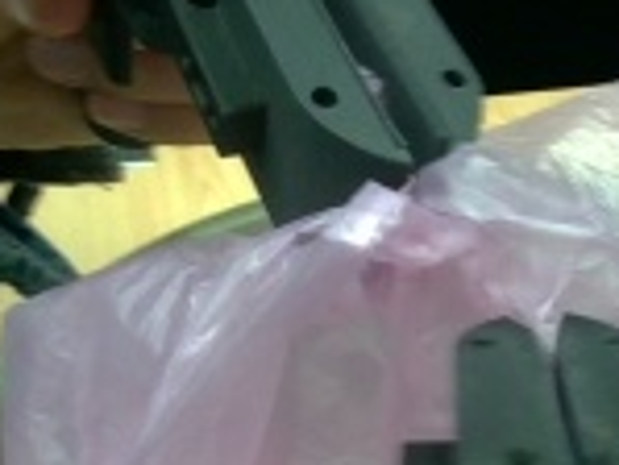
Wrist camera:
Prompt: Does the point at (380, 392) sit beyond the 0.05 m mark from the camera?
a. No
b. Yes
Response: b

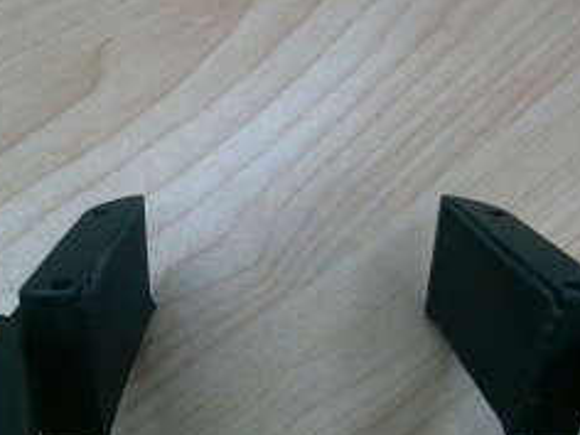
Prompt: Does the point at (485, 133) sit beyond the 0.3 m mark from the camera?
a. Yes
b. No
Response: b

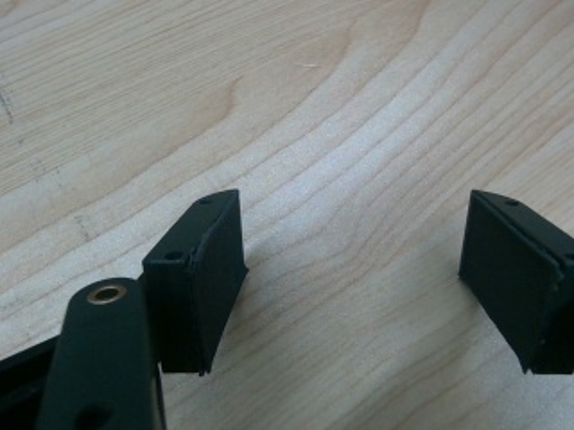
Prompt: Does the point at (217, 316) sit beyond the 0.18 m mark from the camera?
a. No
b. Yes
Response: a

